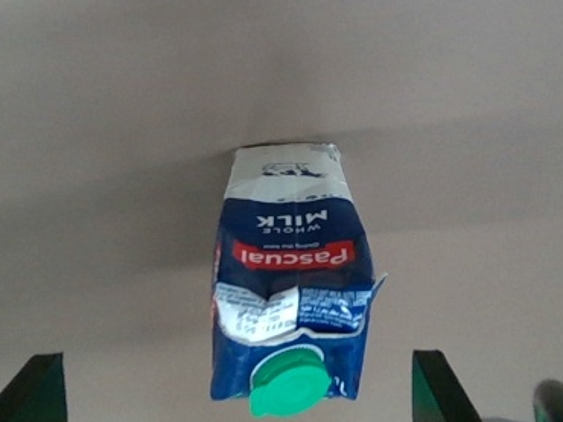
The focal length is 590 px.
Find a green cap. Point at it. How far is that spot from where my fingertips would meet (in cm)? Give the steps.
Where the fingertips would meet: at (238, 361), depth ~ 16.4 cm
Green cap: at (292, 380), depth ~ 24.0 cm
Ahead = object depth - fingertip depth = 24.0 - 16.4 = 7.6 cm
Right of the fingertips ~ 1.7 cm
Down from the fingertips ~ 3.5 cm
Distance = sqrt(ahead**2 + right**2 + down**2) = sqrt(7.6**2 + 1.7**2 + 3.5**2) = 8.5 cm
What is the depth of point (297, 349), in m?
0.24
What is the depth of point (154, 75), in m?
0.41
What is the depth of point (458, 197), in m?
0.44
